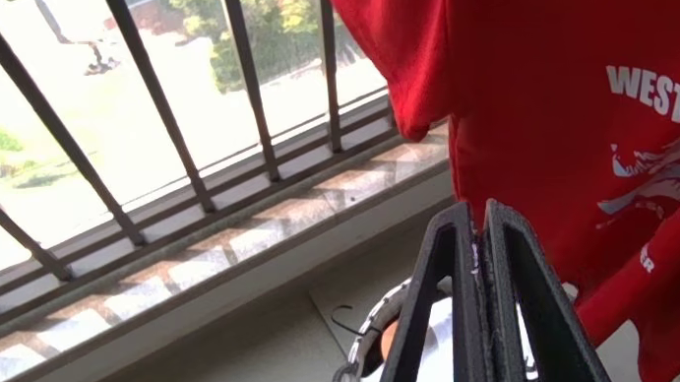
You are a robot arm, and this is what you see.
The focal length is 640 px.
measured depth of point (241, 327) (metres): 1.46
measured depth of point (16, 274) (metres): 1.20
sensor-to-point (111, 319) distance (metres): 1.22
Euclidean distance point (241, 327) to point (111, 319) (metres): 0.31
depth reading for point (207, 248) (metres): 1.29
depth to point (30, 359) (metres): 1.19
point (266, 214) camera range (metres): 1.33
distance from point (207, 248) to point (266, 214) (metres): 0.13
